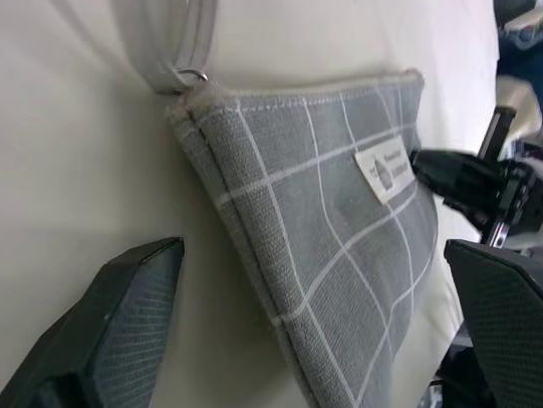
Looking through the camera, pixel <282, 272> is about 9.7 centimeters away.
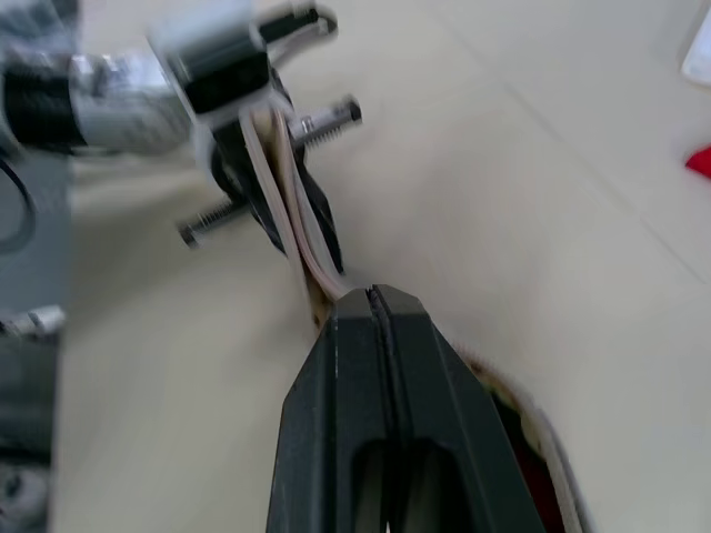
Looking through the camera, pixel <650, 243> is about 30.5 centimeters away.
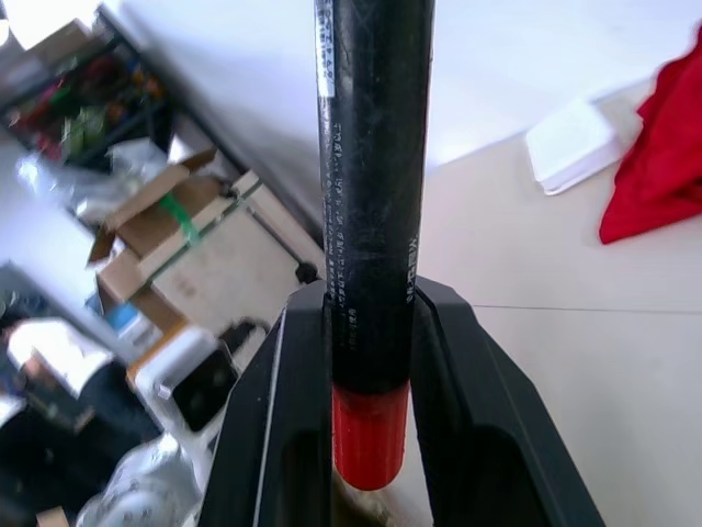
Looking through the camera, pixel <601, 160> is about 44.5 centimeters away.
